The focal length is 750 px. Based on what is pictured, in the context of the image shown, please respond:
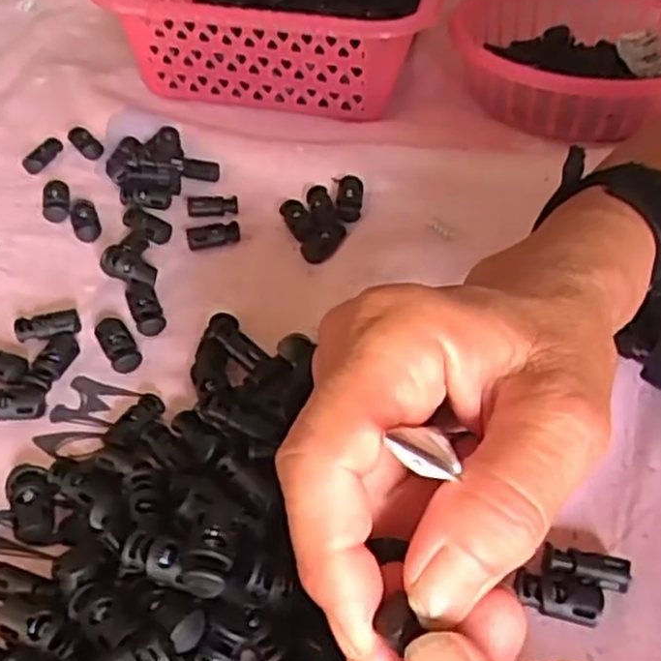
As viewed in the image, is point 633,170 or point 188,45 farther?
point 188,45

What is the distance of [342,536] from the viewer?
6.76 inches

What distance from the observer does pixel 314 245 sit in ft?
1.241

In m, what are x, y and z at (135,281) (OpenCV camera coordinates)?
(-0.093, -0.024, 0.357)

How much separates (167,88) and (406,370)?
0.371 metres

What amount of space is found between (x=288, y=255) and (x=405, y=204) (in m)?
0.074

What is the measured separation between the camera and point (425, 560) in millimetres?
174

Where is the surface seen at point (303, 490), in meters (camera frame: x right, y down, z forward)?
(-0.006, 0.036, 0.173)

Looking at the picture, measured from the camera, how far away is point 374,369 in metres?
0.183

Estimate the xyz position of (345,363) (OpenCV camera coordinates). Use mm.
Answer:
(3, 8, 187)

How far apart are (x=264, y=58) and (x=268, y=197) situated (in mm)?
97

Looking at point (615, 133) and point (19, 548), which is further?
point (615, 133)

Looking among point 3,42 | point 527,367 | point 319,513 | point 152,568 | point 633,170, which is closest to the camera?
point 319,513

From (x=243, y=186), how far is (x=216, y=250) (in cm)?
5.9

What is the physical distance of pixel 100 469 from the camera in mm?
280

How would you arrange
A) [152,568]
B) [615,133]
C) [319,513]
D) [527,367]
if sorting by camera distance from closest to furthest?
[319,513] → [527,367] → [152,568] → [615,133]

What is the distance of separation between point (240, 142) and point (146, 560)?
28.6 centimetres

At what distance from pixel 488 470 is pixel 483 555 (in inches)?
0.74

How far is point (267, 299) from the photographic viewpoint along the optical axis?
361 millimetres

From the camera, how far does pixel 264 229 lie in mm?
399

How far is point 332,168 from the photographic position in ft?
1.382

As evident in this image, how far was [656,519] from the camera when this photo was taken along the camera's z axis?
279 mm

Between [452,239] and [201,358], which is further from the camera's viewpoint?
[452,239]
